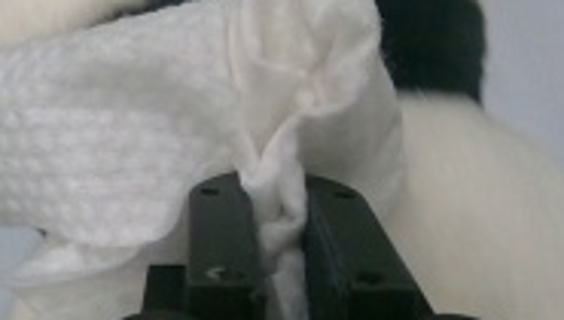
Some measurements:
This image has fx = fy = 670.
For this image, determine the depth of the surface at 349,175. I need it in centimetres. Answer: about 10.9 centimetres
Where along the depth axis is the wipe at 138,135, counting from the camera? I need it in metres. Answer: about 0.101 metres
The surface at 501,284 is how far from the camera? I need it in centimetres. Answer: about 11.1 centimetres
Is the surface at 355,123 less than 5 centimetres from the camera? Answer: no
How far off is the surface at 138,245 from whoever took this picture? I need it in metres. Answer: about 0.098 metres
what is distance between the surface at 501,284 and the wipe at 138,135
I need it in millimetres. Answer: about 63 millimetres
